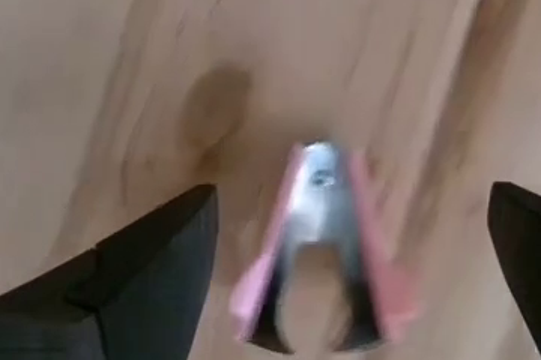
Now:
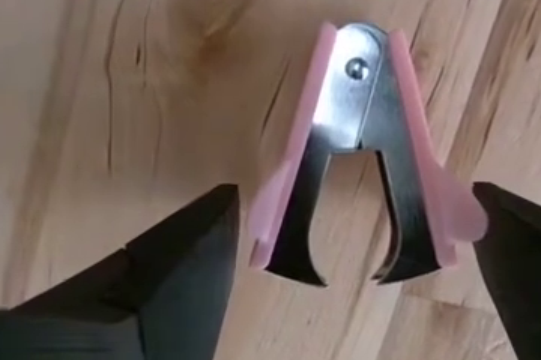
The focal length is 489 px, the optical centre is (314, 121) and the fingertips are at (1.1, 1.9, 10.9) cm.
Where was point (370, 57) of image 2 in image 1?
[331, 169]
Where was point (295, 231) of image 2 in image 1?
[269, 310]
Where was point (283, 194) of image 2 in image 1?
[260, 279]
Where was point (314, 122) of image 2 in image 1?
[286, 219]
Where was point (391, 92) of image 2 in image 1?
[347, 197]
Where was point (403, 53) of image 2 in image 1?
[357, 166]
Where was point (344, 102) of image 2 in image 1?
[310, 204]
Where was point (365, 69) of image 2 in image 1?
[327, 178]
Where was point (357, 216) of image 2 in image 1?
[320, 300]
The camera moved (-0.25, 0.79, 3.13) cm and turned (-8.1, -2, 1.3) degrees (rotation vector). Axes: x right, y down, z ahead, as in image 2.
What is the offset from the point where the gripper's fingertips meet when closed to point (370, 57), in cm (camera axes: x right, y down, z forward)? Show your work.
Same point in image 1: (331, 169)
Lens distortion: small
Without the rotation = (331, 169) rotated by (8.1, 2, -1.3) degrees = (348, 99)
Disparity in y = 99 - 57 = 42 px
Pixels from centre = 99 - 121 = -22 px
Depth = (focal length * move down - pixels from centre * move ahead) / disparity = (489 * 0.79 - (-22) * 3.13) / 42 = (386.31 - (-68.86)) / 42 = 455.17 / 42 = 10.8 cm
Right of the camera = (x - centre x) * depth / focal length = (370 - 314) * 10.8 / 489 = 1.2 cm
Down from the camera = (y - centre y) * depth / focal length = (57 - 121) * 10.8 / 489 = -1.4 cm
Offset = (right, down, depth) - fingertips = (1.2, -1.4, 10.8) - (1.1, 1.9, 10.9) = (0.1, -3.3, -0.1) cm
Would closing now pinch that exact spot? no
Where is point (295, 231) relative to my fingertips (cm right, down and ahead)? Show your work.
Same point in image 1: (269, 310)
Lens distortion: small
Without the rotation = (269, 310) rotated by (8.1, 2, -1.3) degrees = (291, 235)
Disparity in x = 291 - 295 = -4 px, too small to triangulate
Depth by eye ≈ 9.9 cm
Right of the camera = (x - centre x) * depth / focal length = (295 - 314) * 9.9 / 489 = -0.4 cm
Down from the camera = (y - centre y) * depth / focal length = (231 - 121) * 9.9 / 489 = 2.2 cm
Offset = (right, down, depth) - fingertips = (-0.4, 2.2, 9.9) - (1.1, 1.9, 10.9) = (-1.5, 0.3, -1.0) cm
Would closing now pinch that exact spot? yes
